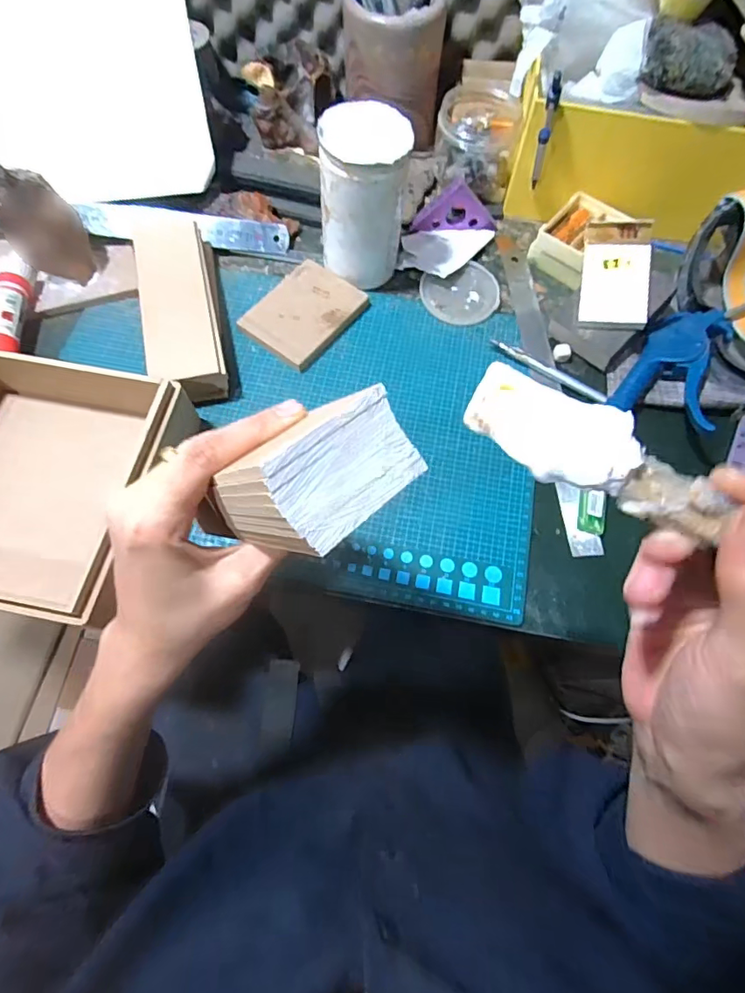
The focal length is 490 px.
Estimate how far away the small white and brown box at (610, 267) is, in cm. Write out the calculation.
Edges: (618, 221), (612, 328)
Actual size: about 9.7 cm
Apparent size = sqrt((618 - 612)^2 + (328 - 221)^2) = 107 px
Distance from the camera = focal length * actual size / apparent size = 490 * 9.7 / 107 = 44.4 cm
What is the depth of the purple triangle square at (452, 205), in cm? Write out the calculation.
Edges: (409, 227), (496, 225)
Actual size: about 9.4 cm
Apparent size = sqrt((496 - 409)^2 + (227 - 225)^2) = 87 px
Distance from the camera = focal length * actual size / apparent size = 490 * 9.4 / 87 = 52.9 cm
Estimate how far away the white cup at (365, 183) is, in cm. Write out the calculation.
Edges: (367, 100), (367, 291)
Actual size: about 17.1 cm
Apparent size = 291 - 100 = 191 px
Distance from the camera = focal length * actual size / apparent size = 490 * 17.1 / 191 = 43.9 cm
